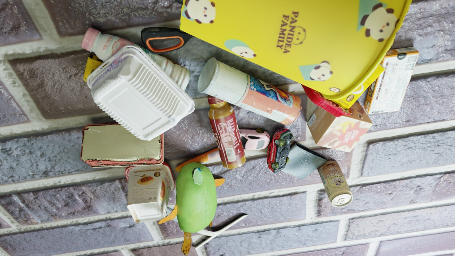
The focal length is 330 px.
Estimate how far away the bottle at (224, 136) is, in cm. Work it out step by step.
Edges: (213, 96), (232, 169)
Actual size ≈ 16.6 cm
Size in pixels = √((232 − 213)² + (169 − 96)²) = 75 px
Distance = focal length × actual size ÷ size in pixels = 330 × 16.6 ÷ 75 = 73.0 cm
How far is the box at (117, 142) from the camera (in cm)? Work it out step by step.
Edges: (81, 145), (163, 144)
Actual size ≈ 18.0 cm
Size in pixels = √((163 − 81)² + (145 − 144)²) = 82 px
Distance = focal length × actual size ÷ size in pixels = 330 × 18.0 ÷ 82 = 72.4 cm
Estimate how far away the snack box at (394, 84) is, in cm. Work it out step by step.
Edges: (402, 48), (379, 113)
Actual size ≈ 15.1 cm
Size in pixels = √((402 − 379)² + (113 − 48)²) = 69 px
Distance = focal length × actual size ÷ size in pixels = 330 × 15.1 ÷ 69 = 72.2 cm
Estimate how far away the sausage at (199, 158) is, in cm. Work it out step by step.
Edges: (175, 170), (219, 151)
Actual size ≈ 12.2 cm
Size in pixels = √((219 − 175)² + (170 − 151)²) = 48 px
Distance = focal length × actual size ÷ size in pixels = 330 × 12.2 ÷ 48 = 83.9 cm
